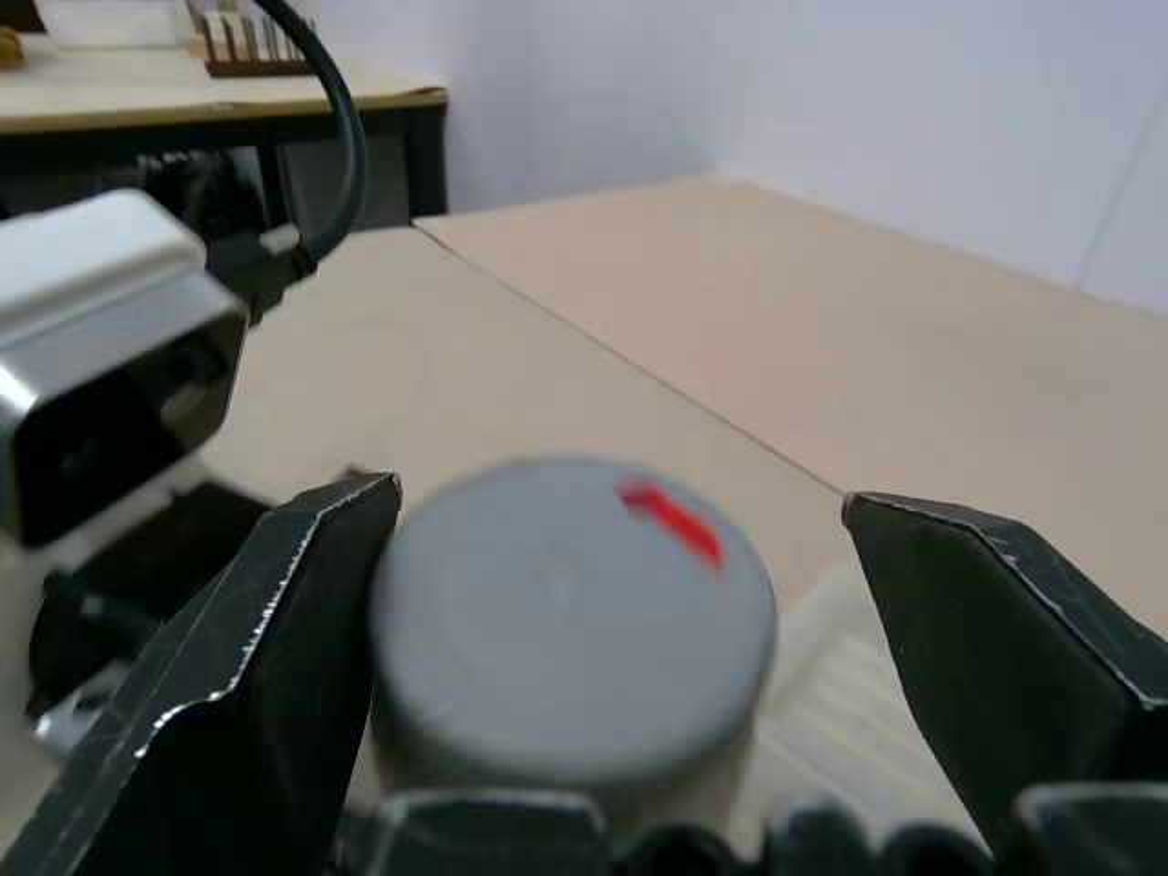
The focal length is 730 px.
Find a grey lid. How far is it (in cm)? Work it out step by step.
Position in the image: (566, 643)
Edge pixels: (373, 621), (774, 621)
Size in pixels = 774 − 373 = 401 px
Physical size ≈ 4.6 cm
Depth = focal length × physical size ÷ size in pixels = 730 × 4.6 ÷ 401 = 8.4 cm
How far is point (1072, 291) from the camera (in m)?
0.599
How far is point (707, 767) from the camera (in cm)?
7.4
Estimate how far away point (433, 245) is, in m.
0.633
